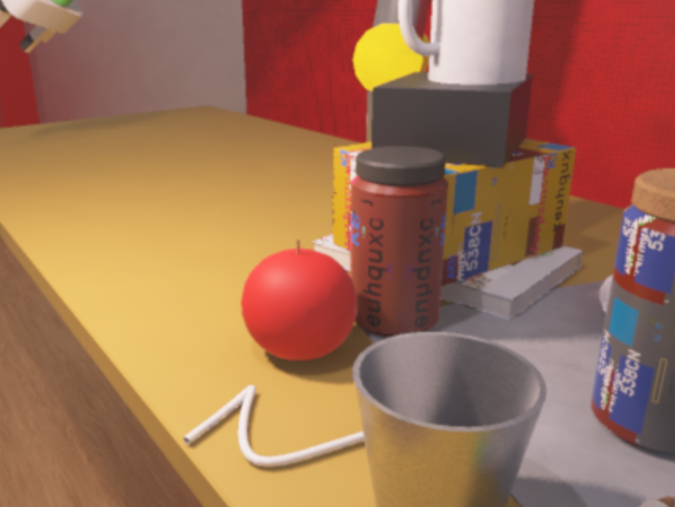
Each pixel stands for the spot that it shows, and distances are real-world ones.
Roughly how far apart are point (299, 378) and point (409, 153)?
0.18 metres

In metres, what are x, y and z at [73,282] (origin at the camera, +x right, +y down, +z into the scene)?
(-0.247, 0.027, 0.606)

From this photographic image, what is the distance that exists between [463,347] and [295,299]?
0.419 ft

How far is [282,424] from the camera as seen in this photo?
0.41 m

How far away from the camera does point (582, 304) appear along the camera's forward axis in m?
0.57

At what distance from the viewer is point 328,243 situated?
0.65 metres

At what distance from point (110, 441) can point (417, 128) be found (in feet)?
4.18

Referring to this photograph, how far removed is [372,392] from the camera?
336 millimetres

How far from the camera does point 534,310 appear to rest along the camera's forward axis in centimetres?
55.6

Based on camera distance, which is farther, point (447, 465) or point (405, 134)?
point (405, 134)

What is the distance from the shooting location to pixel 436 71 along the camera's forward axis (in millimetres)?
580

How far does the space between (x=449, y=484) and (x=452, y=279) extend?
0.932 ft

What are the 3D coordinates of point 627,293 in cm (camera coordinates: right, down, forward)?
(15.4, 2.2, 37.1)

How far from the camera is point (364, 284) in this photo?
0.50 m

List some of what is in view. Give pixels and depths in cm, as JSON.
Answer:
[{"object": "box", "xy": [452, 117], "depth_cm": 54.0}, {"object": "cup", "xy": [442, 465], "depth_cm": 28.4}, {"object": "mug", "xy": [477, 7], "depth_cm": 54.2}]

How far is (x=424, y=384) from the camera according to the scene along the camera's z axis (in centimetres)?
35.7
